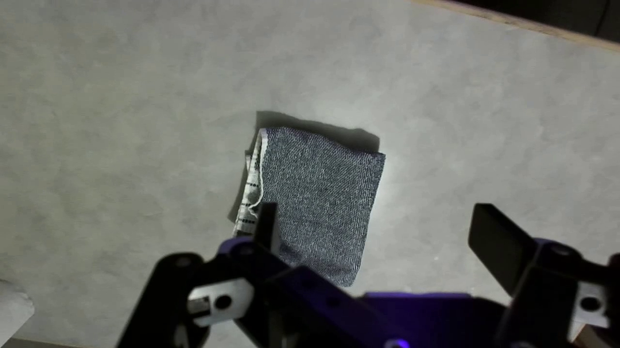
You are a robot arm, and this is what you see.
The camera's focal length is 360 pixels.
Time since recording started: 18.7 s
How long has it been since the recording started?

18.7 seconds

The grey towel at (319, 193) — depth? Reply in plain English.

About 55.0 cm from the camera.

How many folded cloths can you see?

There is one folded cloth.

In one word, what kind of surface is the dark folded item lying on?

Tabletop

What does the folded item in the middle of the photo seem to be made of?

It seems to be made of woven fabric.

